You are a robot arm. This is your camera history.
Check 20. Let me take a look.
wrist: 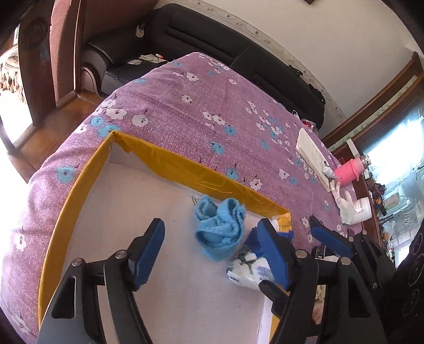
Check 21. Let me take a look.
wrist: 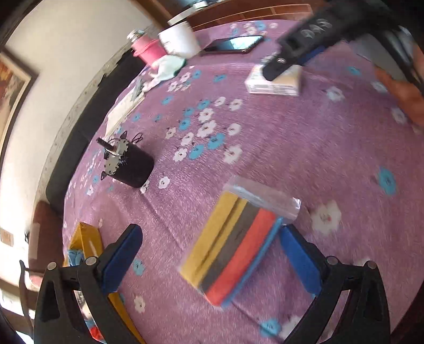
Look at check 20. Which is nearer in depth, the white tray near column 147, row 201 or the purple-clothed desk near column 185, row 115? It's the white tray.
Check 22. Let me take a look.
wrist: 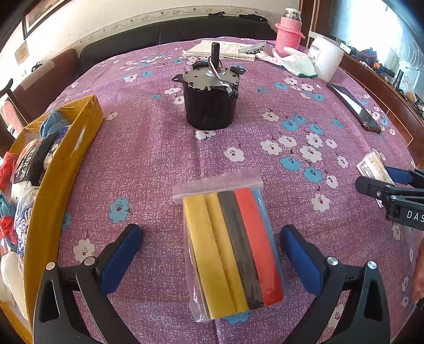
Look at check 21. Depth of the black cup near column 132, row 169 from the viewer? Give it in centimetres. Around 20.2 centimeters.
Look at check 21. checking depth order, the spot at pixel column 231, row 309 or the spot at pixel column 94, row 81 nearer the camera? The spot at pixel column 231, row 309, by the look of it.
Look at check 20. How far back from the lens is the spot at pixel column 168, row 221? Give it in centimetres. Estimated at 15.3 centimeters.
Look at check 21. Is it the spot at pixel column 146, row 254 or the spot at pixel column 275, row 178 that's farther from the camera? The spot at pixel column 146, row 254 sits farther back.
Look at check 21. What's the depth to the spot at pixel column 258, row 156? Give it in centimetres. Roughly 14.9 centimeters.
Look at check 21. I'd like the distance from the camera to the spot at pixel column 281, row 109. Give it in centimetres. That's 15.8 centimeters.
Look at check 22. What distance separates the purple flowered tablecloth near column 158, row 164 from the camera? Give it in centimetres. I'd say 14.5 centimeters.
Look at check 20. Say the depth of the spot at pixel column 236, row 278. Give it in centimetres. The camera is 14.0 centimeters from the spot at pixel column 236, row 278.
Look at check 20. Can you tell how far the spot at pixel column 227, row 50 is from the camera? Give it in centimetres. The spot at pixel column 227, row 50 sits about 104.6 centimeters away.
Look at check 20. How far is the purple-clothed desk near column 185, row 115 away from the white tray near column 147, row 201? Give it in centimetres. Just about 13.9 centimeters.
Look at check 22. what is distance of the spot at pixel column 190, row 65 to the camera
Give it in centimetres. Roughly 29.0 centimeters.
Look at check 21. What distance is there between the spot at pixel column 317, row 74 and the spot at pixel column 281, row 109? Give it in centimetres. I get 8.4 centimeters.
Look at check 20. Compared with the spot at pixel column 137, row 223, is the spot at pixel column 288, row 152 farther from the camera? yes
